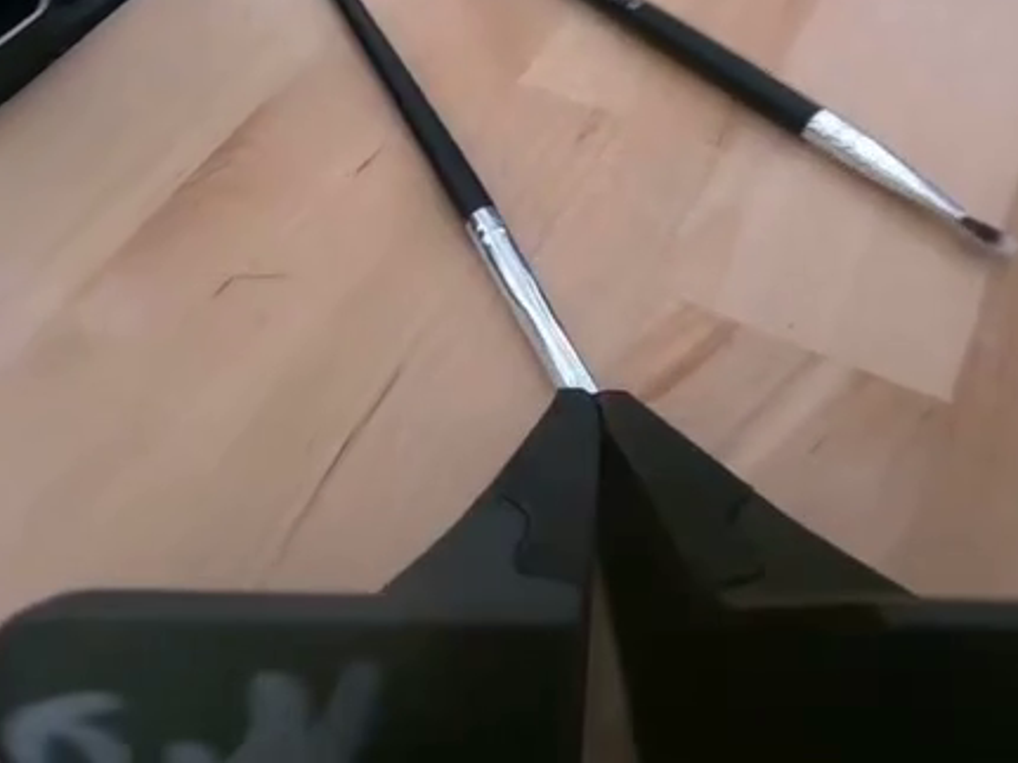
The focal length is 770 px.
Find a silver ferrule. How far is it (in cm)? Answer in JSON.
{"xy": [830, 133], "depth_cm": 12.5}
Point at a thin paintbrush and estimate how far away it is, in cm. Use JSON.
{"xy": [705, 55], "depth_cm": 13.6}
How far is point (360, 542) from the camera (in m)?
0.102
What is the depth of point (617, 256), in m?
0.121
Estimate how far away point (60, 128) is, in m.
0.152
